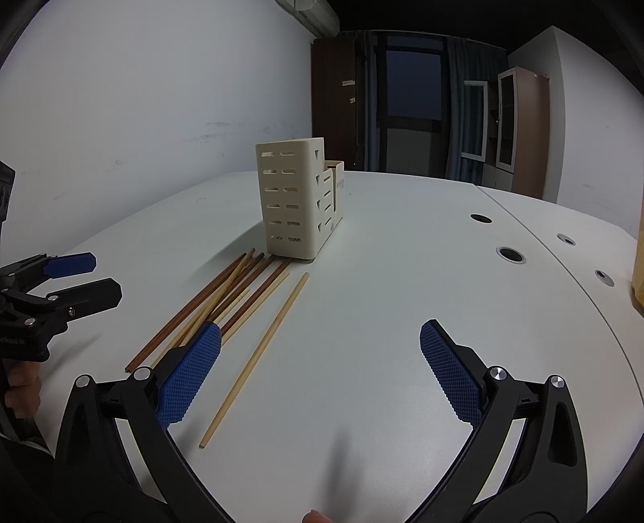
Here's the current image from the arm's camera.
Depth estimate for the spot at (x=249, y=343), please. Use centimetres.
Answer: 19.7 centimetres
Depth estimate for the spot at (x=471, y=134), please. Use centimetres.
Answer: 223.5 centimetres
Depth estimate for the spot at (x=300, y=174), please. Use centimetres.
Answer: 26.7 centimetres
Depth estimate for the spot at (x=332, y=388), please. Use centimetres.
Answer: 16.0 centimetres
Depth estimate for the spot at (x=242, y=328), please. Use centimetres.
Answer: 21.4 centimetres
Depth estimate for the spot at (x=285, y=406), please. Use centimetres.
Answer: 14.6 centimetres
